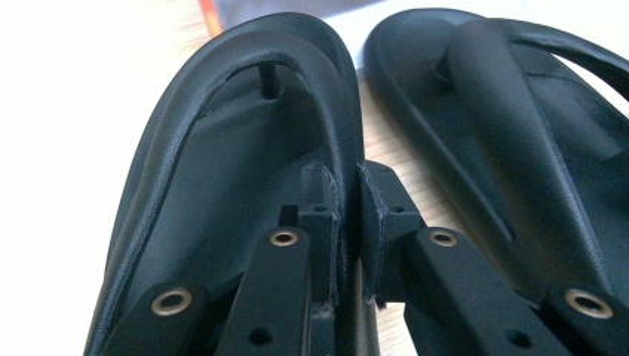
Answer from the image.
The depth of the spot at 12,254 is 0.164 m.
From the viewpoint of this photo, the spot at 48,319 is 0.148 m away.
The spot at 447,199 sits 0.175 m from the camera.
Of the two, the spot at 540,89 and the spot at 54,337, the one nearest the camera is the spot at 54,337.
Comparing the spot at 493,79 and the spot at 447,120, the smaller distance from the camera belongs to the spot at 493,79.
